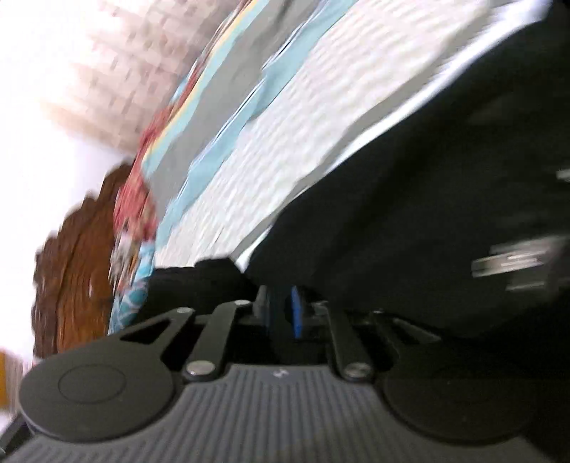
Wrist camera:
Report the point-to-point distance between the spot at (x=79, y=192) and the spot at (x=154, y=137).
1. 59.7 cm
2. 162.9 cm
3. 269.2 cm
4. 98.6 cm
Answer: 1.
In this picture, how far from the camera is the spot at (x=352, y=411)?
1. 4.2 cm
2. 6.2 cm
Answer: 1.
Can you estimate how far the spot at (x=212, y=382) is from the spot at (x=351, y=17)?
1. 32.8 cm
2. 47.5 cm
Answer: 2.
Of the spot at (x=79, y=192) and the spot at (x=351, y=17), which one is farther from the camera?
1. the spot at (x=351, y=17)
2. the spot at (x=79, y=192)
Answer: 2.
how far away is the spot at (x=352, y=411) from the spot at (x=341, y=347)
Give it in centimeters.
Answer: 2.3 cm.
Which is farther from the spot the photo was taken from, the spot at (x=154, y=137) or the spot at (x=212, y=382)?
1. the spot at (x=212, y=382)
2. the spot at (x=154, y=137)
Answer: 2.
